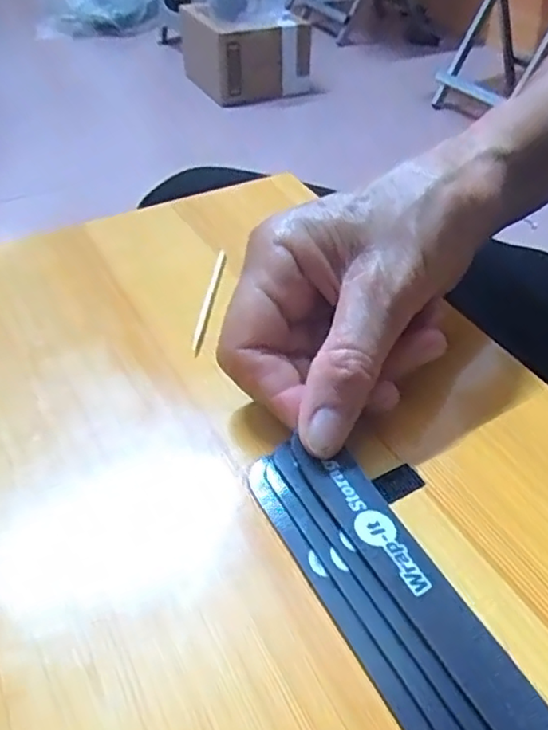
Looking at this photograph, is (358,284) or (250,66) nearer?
(358,284)

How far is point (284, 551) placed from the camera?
18.3cm

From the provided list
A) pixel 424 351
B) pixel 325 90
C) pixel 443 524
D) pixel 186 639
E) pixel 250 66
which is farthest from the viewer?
pixel 325 90

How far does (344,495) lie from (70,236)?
0.199 metres

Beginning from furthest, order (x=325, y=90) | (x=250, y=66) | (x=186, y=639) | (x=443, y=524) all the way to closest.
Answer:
(x=325, y=90)
(x=250, y=66)
(x=443, y=524)
(x=186, y=639)

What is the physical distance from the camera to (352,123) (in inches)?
82.03

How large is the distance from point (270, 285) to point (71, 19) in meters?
2.263

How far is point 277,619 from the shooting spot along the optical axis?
167mm

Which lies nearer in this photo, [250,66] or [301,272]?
[301,272]

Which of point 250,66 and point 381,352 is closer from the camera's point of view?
point 381,352

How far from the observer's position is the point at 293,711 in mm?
151

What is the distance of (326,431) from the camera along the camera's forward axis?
0.640ft

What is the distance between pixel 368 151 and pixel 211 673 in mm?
2219

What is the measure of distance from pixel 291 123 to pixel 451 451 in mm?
1891

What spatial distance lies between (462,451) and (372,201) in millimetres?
93

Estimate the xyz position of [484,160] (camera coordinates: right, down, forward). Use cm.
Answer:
(7.8, -7.5, 22.5)

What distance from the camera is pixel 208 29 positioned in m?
1.602

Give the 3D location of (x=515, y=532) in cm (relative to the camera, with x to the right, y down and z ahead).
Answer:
(7.6, 5.3, 18.4)

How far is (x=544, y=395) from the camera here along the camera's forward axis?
0.232 metres

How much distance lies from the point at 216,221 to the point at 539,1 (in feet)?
7.268

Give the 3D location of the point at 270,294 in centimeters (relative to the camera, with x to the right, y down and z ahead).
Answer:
(-0.1, -2.3, 20.8)

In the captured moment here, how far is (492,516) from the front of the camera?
0.190 meters

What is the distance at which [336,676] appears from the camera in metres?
0.157
